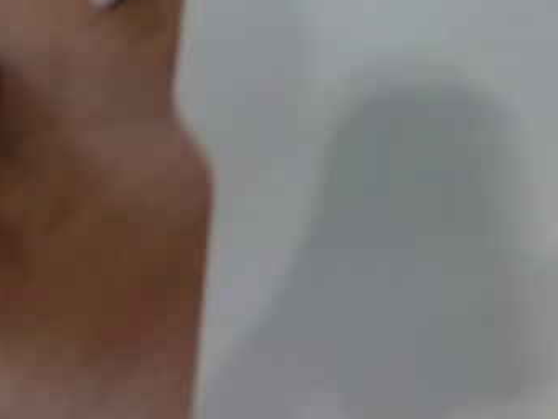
how far behind the point at (251, 125), depth-wise, is the point at (23, 213)? -> roughly 1.2 meters
What is the depth value of the point at (107, 171)? -> roughly 1.6 meters
Compare the point at (346, 357) with the point at (102, 236): which one is closer to the camera? -> the point at (346, 357)
Depth to the point at (103, 7), please. -> roughly 1.8 meters
